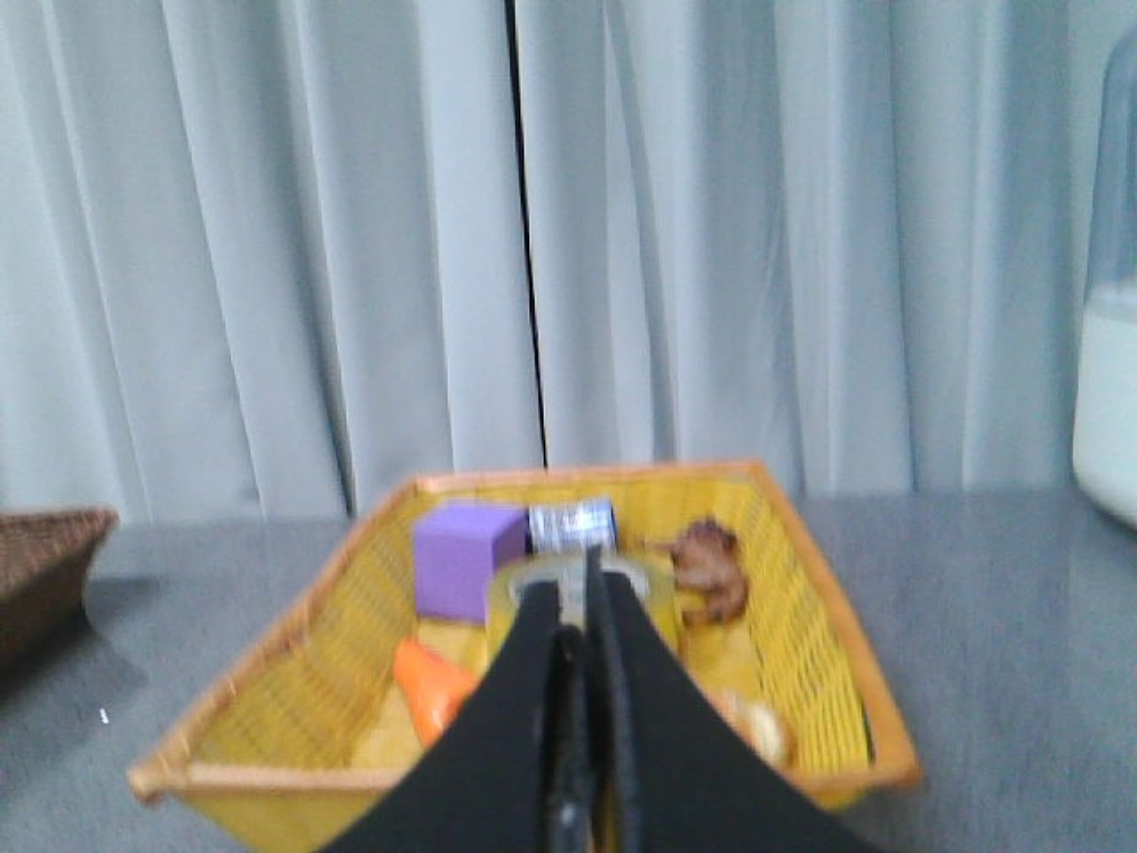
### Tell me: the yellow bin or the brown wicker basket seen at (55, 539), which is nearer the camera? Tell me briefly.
the yellow bin

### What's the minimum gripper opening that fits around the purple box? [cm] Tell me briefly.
The purple box: about 5.9 centimetres.

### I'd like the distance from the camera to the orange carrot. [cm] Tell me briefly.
42.6 centimetres.

